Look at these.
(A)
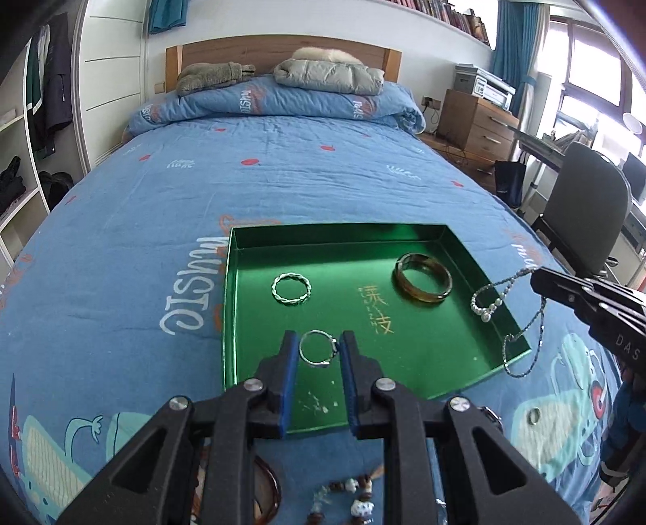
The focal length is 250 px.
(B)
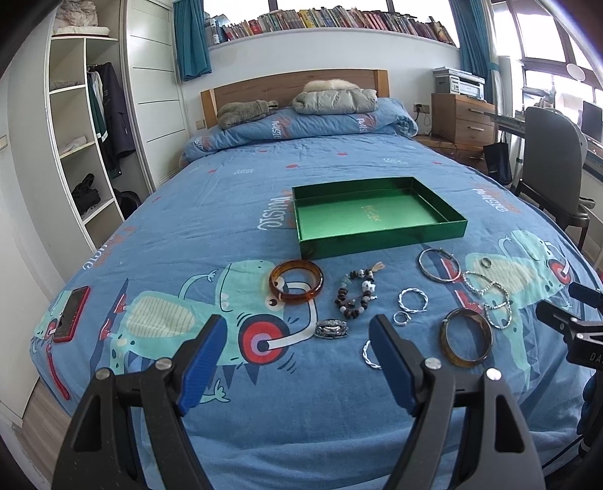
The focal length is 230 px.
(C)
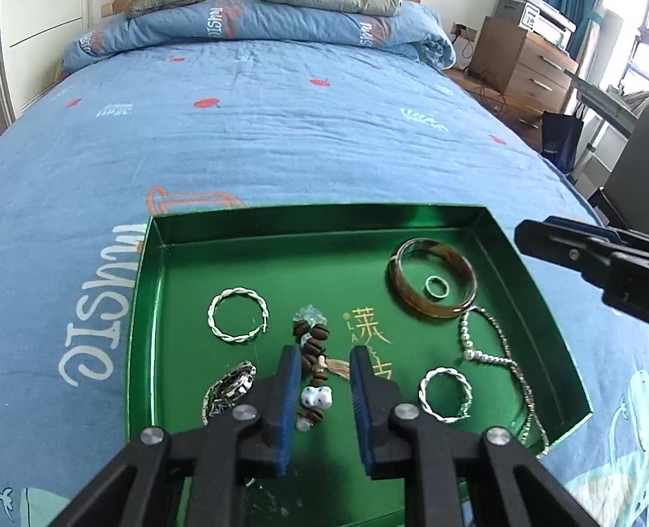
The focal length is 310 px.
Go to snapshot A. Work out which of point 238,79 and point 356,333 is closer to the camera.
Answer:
point 356,333
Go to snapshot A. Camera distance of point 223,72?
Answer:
about 84.6 cm
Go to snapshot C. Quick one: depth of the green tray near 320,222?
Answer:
about 24.4 cm
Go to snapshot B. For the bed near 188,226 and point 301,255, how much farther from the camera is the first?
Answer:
about 16.4 cm
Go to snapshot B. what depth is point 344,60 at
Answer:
about 146.4 cm
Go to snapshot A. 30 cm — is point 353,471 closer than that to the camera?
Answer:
yes
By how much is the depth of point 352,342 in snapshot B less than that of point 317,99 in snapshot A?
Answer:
74.3 cm
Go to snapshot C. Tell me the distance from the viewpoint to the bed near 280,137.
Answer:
about 36.9 cm
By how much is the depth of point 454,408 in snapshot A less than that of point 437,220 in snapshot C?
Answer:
21.4 cm
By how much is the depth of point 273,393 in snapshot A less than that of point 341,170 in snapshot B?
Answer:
64.7 cm
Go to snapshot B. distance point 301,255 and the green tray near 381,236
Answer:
about 12.4 cm
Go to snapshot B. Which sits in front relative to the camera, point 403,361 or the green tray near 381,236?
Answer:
point 403,361
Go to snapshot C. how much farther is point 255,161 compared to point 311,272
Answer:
about 9.4 cm
